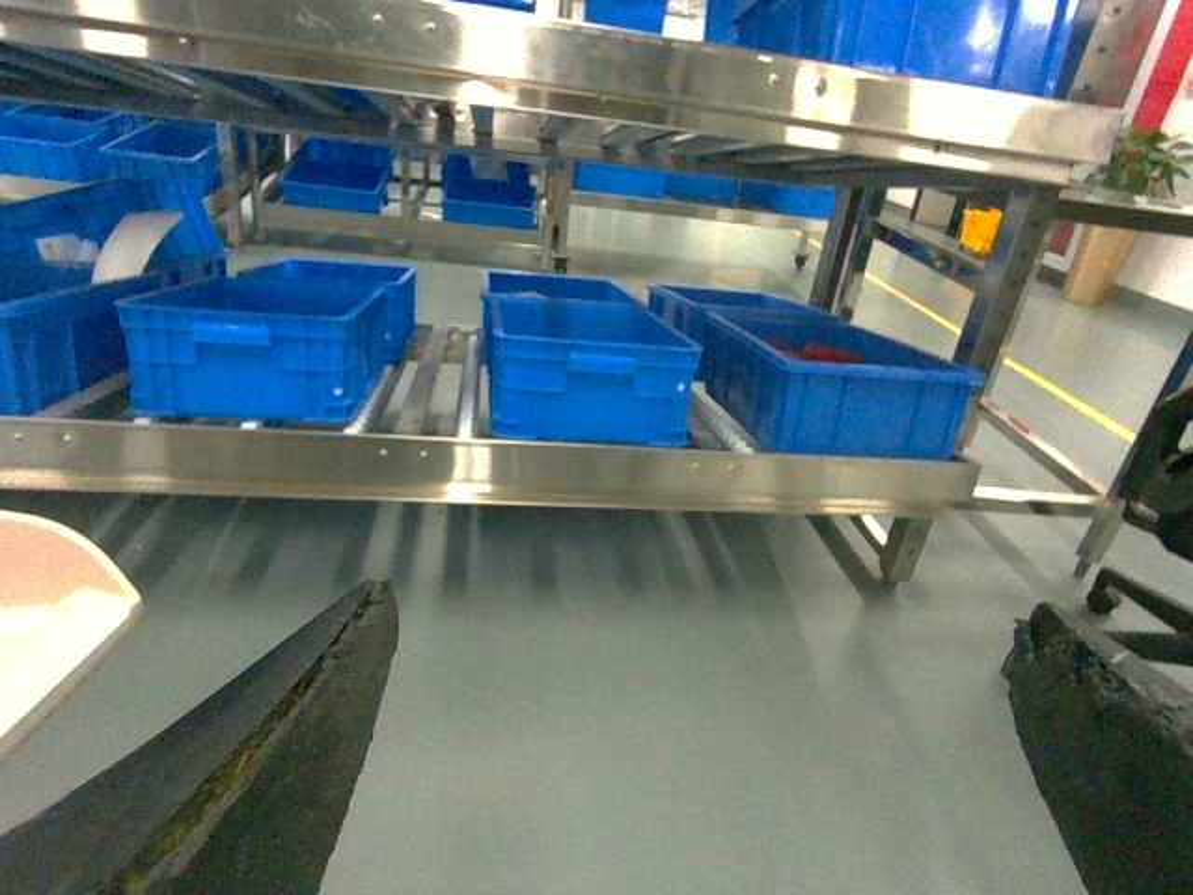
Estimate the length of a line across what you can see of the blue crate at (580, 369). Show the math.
Physical size ≈ 30.9 cm
Opposite edges: (491, 365), (692, 375)
Size in the image = sqrt((692 - 491)^2 + (375 - 365)^2) = 201 px
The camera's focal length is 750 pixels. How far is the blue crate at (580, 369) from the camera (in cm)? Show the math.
Distance = focal length * physical size / size in the image = 750 * 30.9 / 201 = 115.3 cm
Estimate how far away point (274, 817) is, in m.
0.073
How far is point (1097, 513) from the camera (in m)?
1.636
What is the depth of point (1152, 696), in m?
0.078
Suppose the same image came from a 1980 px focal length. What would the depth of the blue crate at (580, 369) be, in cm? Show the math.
Distance = focal length * physical size / size in the image = 1980 * 30.9 / 201 = 304.4 cm
